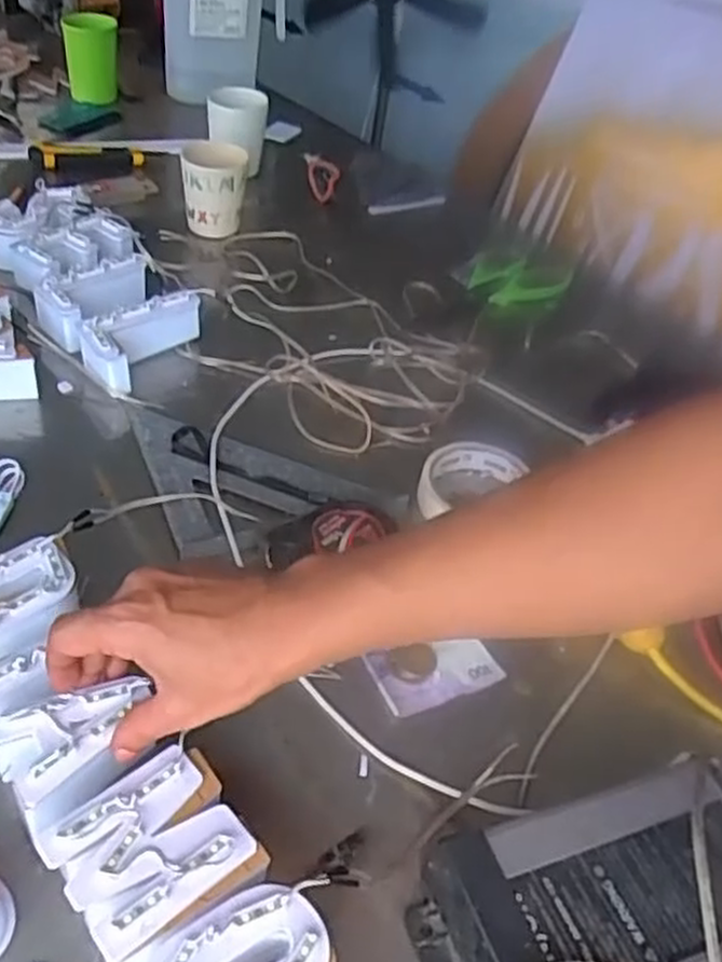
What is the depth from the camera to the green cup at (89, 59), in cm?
118.2
